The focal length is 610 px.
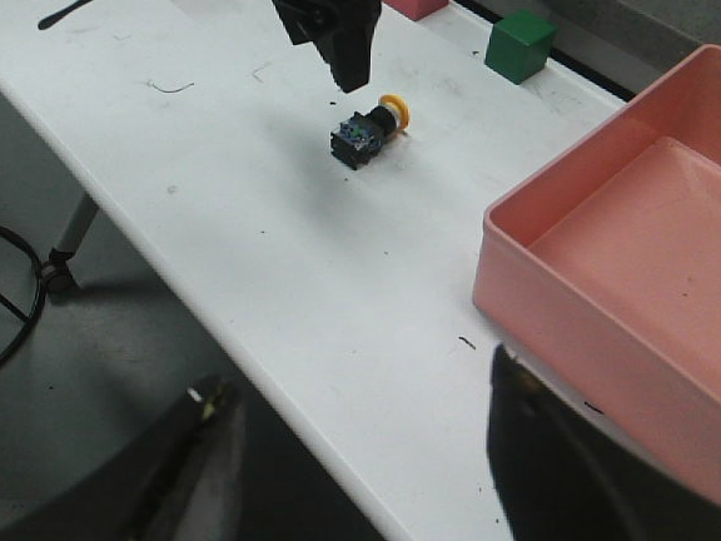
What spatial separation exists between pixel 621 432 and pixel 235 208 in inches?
13.76

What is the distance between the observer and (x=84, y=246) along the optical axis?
1400 mm

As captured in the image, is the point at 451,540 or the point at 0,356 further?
the point at 0,356

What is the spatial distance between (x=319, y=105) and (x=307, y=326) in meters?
0.257

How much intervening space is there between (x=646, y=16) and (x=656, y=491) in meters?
0.611

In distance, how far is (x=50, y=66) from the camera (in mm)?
629

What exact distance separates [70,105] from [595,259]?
1.672 ft

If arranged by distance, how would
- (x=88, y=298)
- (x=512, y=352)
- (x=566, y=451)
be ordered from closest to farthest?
(x=566, y=451) → (x=512, y=352) → (x=88, y=298)

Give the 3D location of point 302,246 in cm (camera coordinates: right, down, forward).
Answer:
(-4.9, -2.1, 52.0)

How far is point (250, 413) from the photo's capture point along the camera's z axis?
1204 millimetres

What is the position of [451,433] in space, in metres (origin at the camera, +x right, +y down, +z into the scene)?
(0.063, 0.113, 0.435)

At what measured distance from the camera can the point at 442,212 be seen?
0.552 metres

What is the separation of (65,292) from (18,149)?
46.7 cm

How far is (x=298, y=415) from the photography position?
1.430 ft

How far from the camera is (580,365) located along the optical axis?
1.411ft

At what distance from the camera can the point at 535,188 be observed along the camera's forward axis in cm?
44.8

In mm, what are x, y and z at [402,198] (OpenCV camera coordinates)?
(38, -66, 559)

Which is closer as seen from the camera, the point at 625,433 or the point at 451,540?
the point at 451,540

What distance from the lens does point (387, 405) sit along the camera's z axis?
0.443 m

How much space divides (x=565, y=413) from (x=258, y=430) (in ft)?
3.781

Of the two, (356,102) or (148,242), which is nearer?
(148,242)

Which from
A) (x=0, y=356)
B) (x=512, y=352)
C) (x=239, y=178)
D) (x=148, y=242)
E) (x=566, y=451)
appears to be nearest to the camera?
(x=566, y=451)

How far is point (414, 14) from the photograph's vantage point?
0.706 m
